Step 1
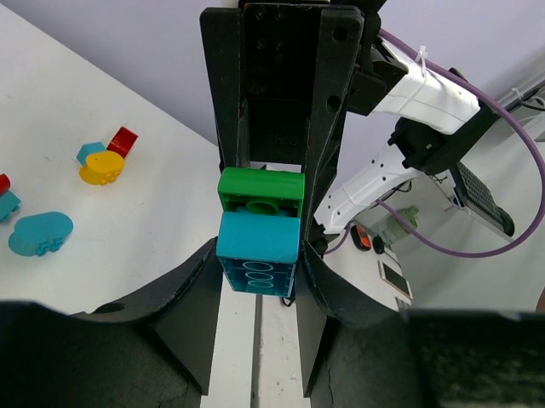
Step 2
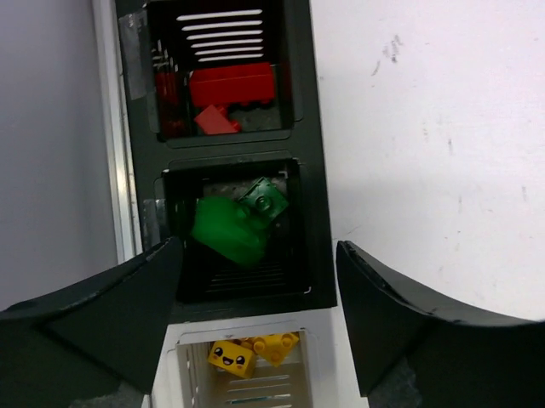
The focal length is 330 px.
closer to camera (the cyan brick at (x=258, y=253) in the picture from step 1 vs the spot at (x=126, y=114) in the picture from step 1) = the cyan brick at (x=258, y=253) in the picture from step 1
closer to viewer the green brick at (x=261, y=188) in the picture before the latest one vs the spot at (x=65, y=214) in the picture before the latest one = the green brick at (x=261, y=188) in the picture before the latest one
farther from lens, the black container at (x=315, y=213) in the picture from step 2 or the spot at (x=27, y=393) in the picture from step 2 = the black container at (x=315, y=213) in the picture from step 2
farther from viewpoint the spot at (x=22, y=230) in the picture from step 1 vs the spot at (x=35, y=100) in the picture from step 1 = the spot at (x=35, y=100) in the picture from step 1
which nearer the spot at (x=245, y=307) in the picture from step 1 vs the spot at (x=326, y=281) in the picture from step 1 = the spot at (x=326, y=281) in the picture from step 1
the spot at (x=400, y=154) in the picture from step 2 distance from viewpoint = 316 millimetres
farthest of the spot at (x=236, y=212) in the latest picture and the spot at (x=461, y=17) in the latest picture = the spot at (x=461, y=17) in the latest picture
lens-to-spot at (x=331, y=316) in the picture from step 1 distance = 67 millimetres
